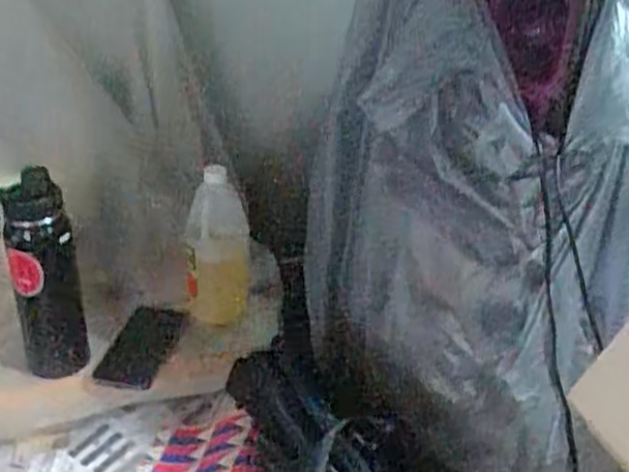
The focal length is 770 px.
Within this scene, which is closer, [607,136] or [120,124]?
[607,136]

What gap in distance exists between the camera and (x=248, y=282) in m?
1.137

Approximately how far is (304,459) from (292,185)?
41.2 centimetres

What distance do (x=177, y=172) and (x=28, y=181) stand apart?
0.244 meters

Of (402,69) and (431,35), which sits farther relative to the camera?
(402,69)

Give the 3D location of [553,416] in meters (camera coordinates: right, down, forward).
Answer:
(0.223, 0.168, 0.714)

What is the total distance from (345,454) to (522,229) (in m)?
0.309

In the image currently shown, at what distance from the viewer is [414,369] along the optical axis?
90.8 cm

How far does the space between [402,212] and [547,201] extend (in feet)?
0.895

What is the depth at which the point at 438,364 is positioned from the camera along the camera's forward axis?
2.799ft

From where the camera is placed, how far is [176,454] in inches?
41.04

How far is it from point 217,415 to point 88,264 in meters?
0.372

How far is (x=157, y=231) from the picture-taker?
1.194 metres

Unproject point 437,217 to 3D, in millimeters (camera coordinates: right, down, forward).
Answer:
(127, -19, 795)

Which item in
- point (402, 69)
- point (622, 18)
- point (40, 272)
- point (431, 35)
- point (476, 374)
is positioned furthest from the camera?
point (40, 272)

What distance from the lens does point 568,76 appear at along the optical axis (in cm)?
60.3

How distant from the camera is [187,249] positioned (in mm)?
1172

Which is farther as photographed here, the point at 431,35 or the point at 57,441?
the point at 57,441

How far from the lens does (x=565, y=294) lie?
2.238ft

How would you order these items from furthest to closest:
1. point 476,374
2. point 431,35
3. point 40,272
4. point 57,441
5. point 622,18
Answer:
point 57,441 → point 40,272 → point 476,374 → point 431,35 → point 622,18

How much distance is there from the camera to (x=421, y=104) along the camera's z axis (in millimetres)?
720

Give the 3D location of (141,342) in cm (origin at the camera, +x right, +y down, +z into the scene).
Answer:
(-26.7, 16.3, 118.7)

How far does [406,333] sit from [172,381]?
14.53 inches
